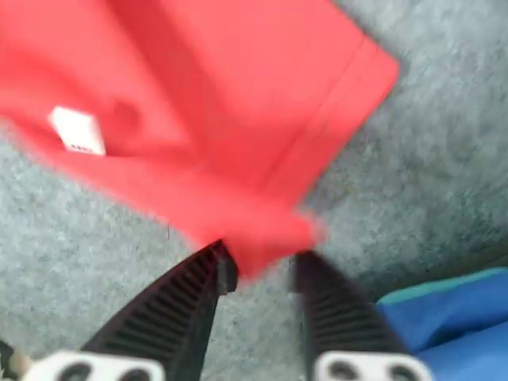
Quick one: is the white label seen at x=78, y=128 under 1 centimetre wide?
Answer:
No
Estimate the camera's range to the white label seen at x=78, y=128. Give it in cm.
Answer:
15.0 centimetres
